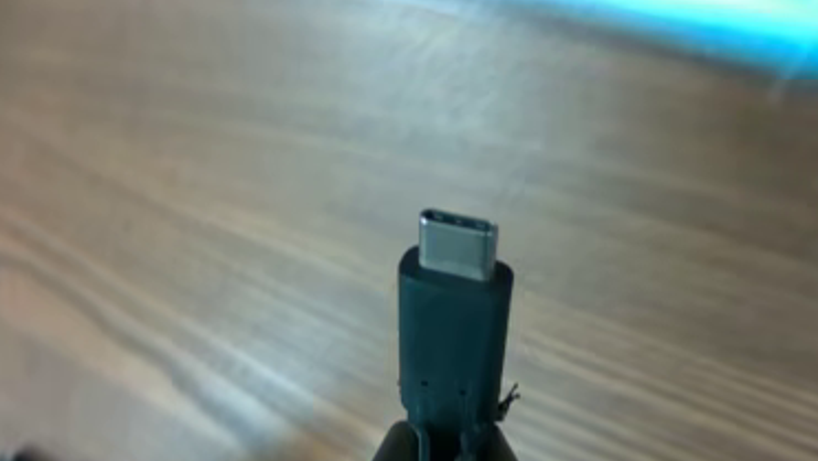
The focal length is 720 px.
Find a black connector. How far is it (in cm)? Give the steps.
Pixel: (457, 281)
Endpoints: (400, 323), (508, 323)
Span in pixels = 508 − 400 = 108 px
True span ≈ 1.3 cm
Depth = focal length × true span ÷ span in pixels = 720 × 1.3 ÷ 108 = 8.7 cm
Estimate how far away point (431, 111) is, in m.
0.34
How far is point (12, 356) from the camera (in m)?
0.51
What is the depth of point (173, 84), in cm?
42.7
